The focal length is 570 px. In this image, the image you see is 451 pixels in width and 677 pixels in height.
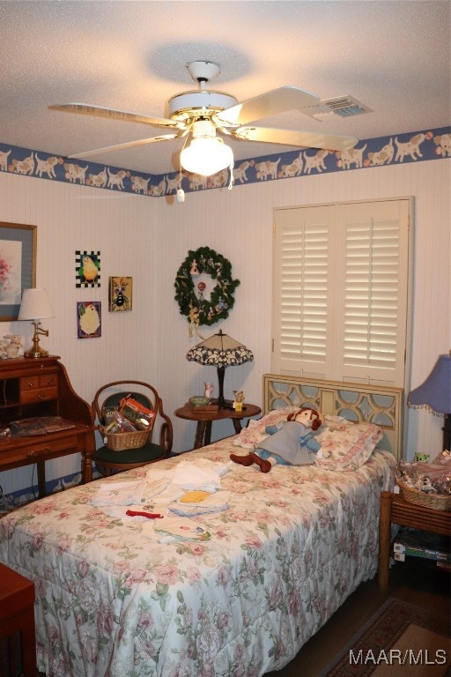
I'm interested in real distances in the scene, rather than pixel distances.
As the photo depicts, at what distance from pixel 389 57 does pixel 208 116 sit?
0.81 meters

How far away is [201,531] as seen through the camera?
2.41 metres

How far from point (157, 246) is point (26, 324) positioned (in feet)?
4.79

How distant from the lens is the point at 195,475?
299 cm

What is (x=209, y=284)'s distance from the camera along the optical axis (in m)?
4.75

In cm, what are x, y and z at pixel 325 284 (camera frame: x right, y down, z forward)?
(71, -38, 405)

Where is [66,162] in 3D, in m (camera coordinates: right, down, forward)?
(-1.20, -1.33, 4.32)

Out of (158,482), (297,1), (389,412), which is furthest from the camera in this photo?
(389,412)

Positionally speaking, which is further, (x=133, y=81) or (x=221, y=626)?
(x=133, y=81)

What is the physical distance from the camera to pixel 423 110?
3135mm

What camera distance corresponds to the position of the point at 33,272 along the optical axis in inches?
164

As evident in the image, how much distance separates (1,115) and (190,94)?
157 cm

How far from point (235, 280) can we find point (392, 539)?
86.7 inches

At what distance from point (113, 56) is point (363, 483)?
8.04 ft

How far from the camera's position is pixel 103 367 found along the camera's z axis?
15.7 ft

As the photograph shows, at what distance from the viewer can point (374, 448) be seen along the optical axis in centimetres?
358

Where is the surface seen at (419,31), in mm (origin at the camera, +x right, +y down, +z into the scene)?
(725, -1146, 2139)

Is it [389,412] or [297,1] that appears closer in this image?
[297,1]

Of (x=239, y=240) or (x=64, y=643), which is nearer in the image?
(x=64, y=643)

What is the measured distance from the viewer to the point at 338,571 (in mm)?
2865

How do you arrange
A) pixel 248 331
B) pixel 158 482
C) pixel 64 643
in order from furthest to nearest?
pixel 248 331, pixel 158 482, pixel 64 643

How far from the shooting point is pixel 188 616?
2.04 metres

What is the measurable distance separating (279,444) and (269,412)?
940mm
